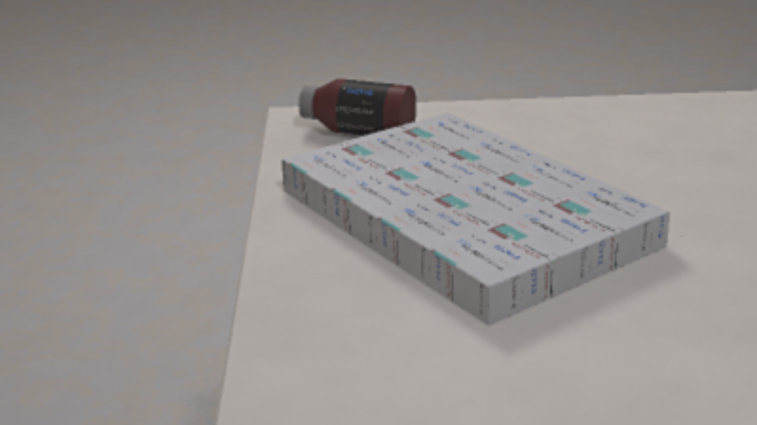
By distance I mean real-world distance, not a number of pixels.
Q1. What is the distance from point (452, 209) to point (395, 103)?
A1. Approximately 0.195 meters.

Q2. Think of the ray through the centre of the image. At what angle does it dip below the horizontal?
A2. Approximately 26 degrees.

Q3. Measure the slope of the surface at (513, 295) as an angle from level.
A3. Approximately 90 degrees.

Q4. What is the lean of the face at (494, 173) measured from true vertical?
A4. Approximately 90 degrees.

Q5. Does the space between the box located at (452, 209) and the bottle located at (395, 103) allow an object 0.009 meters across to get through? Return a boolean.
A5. True

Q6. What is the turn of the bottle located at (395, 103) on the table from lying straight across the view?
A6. Approximately 20 degrees.

